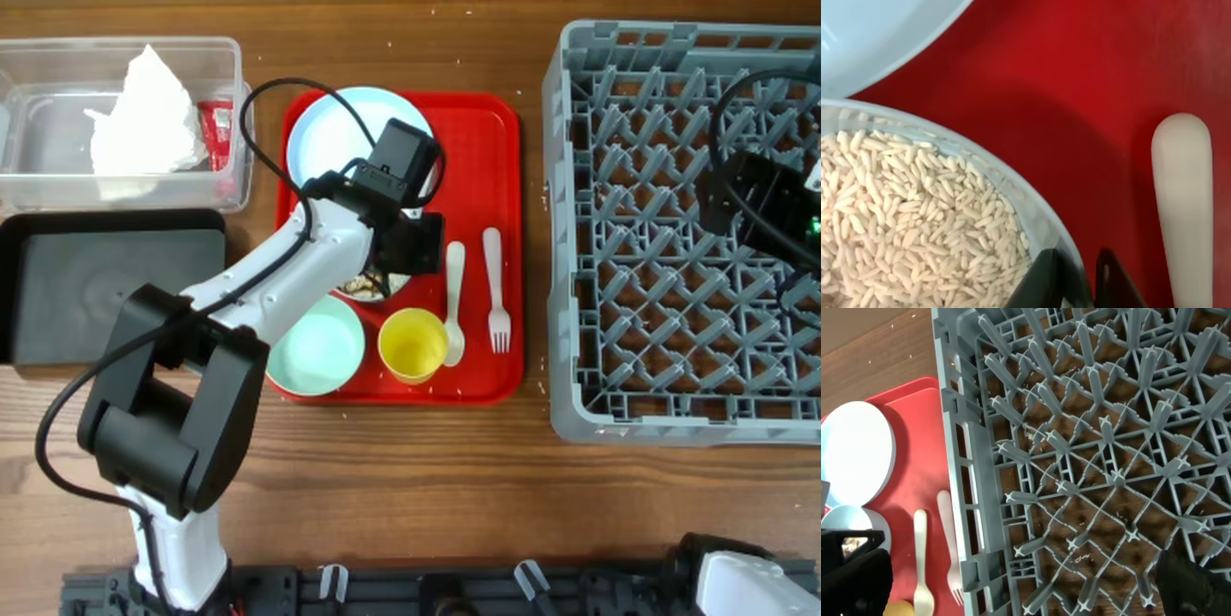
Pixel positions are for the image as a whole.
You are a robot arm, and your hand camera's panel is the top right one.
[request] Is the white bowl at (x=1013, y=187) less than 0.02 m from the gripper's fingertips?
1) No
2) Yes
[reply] 1
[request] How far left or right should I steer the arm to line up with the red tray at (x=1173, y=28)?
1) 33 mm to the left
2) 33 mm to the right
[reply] 2
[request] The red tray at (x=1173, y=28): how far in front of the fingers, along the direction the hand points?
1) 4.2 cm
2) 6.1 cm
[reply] 2
